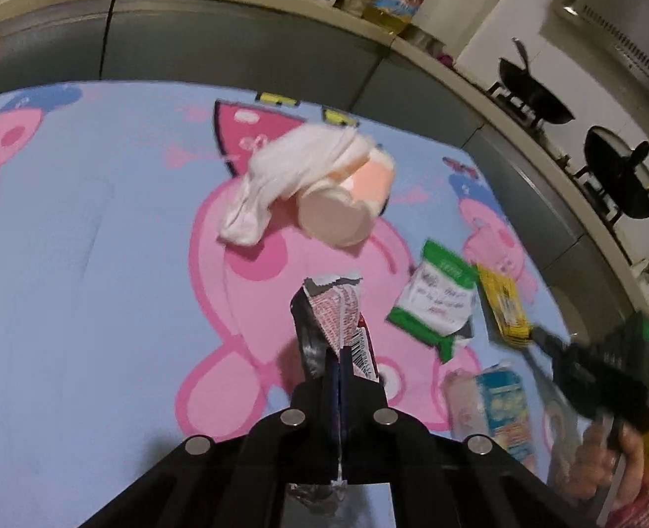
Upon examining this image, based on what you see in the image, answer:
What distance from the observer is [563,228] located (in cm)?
55.9

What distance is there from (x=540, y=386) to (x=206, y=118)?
44.8 cm

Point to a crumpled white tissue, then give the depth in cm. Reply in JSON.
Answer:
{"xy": [286, 180], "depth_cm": 18.8}

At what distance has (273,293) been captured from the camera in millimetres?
183

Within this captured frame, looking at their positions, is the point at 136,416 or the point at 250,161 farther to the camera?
the point at 250,161

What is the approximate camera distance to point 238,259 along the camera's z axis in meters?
0.186

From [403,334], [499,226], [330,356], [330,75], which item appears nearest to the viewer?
[330,356]

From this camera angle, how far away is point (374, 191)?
0.695 feet

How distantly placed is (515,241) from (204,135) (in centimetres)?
43.6

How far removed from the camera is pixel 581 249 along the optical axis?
533mm

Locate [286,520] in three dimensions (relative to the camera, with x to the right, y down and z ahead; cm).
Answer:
(-2.1, 12.8, 11.2)

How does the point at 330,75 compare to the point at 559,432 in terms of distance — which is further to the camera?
the point at 330,75

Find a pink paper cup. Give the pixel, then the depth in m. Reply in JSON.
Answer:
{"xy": [341, 215], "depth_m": 0.204}

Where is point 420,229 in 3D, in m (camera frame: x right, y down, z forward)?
(0.096, -0.036, 0.293)

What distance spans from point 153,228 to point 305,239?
10.6cm

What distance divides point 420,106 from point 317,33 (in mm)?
350

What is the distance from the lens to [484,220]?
0.383m

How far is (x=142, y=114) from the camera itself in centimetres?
22.8

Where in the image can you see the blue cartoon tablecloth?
(68,285)

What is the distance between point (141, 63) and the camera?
0.415 m
